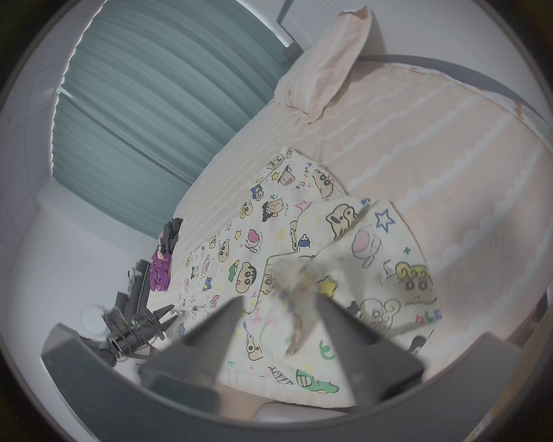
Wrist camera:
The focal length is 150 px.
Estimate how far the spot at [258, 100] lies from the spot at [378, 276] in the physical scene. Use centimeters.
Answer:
163.6 cm
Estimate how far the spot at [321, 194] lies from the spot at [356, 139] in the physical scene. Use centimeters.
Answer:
14.0 cm
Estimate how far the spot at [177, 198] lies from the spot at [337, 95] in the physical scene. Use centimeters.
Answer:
210.4 cm
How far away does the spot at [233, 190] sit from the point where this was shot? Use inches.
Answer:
19.5 in
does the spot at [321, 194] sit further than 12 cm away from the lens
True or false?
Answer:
true
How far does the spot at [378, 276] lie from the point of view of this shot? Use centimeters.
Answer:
13.1 cm
